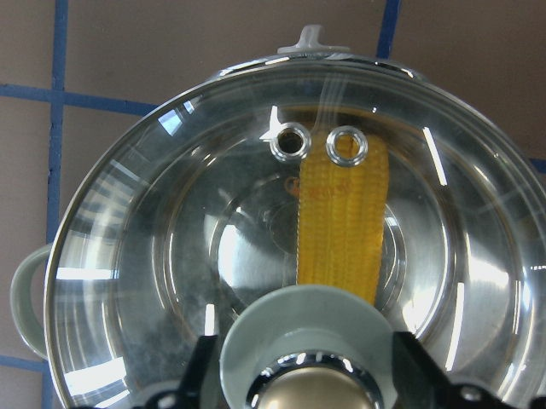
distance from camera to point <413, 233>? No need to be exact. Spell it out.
Twenty-six centimetres.
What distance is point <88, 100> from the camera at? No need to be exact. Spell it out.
Thirty centimetres.
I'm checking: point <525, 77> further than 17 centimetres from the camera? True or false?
True.
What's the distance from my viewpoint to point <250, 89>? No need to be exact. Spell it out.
Eighteen centimetres.
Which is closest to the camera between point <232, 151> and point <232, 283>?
Point <232, 151>.
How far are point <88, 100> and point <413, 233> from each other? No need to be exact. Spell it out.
Twenty-six centimetres.
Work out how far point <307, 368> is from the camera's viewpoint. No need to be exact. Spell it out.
Twelve centimetres.
